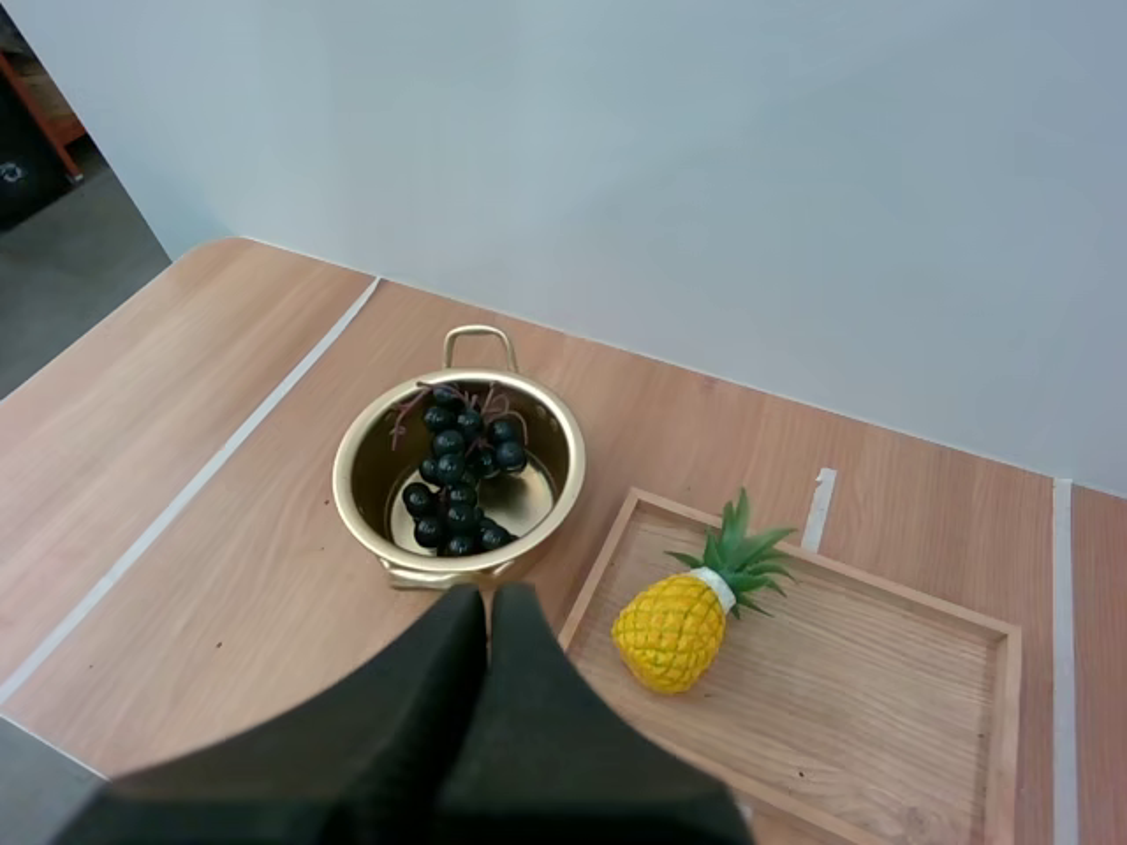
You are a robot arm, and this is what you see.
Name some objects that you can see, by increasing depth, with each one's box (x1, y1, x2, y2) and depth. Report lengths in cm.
1. yellow toy pineapple: [611, 489, 794, 694], 38.1 cm
2. wooden tray: [560, 489, 1021, 845], 40.6 cm
3. gold metal pot: [333, 326, 585, 590], 47.0 cm
4. black grape bunch: [393, 382, 528, 556], 48.7 cm

